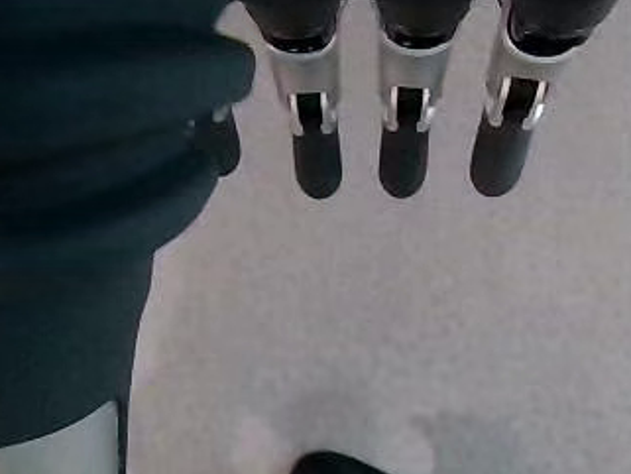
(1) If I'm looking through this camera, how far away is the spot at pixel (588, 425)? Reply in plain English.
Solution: The spot at pixel (588, 425) lies at roughly 54.2cm from the camera.
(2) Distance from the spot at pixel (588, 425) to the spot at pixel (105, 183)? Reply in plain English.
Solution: The direct distance between the spot at pixel (105, 183) and the spot at pixel (588, 425) works out to 57.3cm.
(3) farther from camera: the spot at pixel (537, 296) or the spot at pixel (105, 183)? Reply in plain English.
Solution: Looking at the spot at pixel (537, 296) and the spot at pixel (105, 183), the one further back is the spot at pixel (537, 296).
